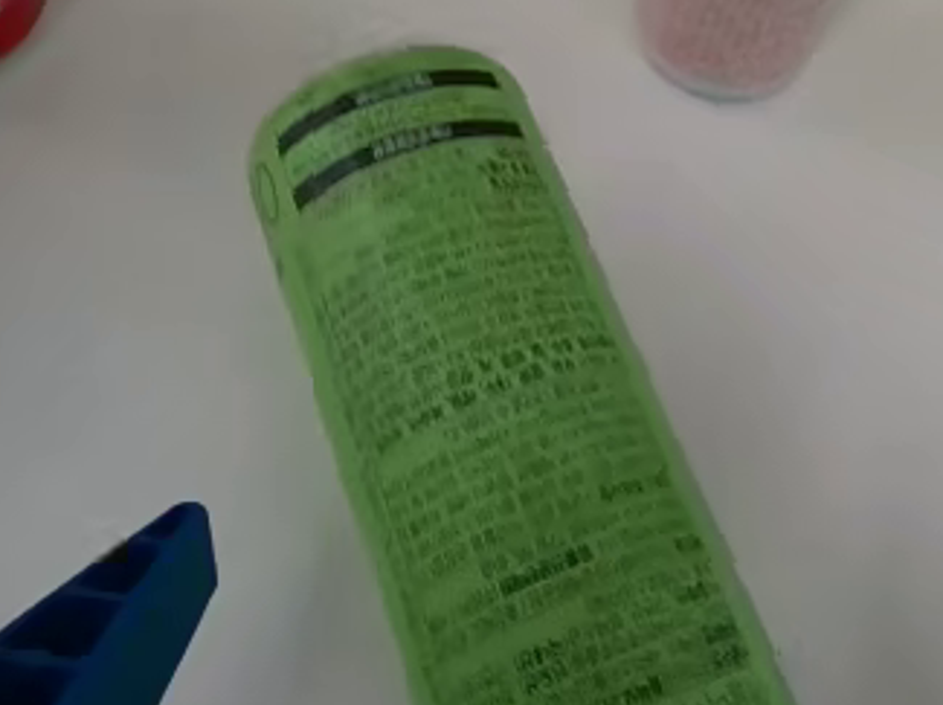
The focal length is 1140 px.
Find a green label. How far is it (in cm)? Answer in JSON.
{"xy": [593, 691], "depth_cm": 17.8}
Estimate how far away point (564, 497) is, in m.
0.19
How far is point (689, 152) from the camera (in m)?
0.31
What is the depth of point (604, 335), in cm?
21.6
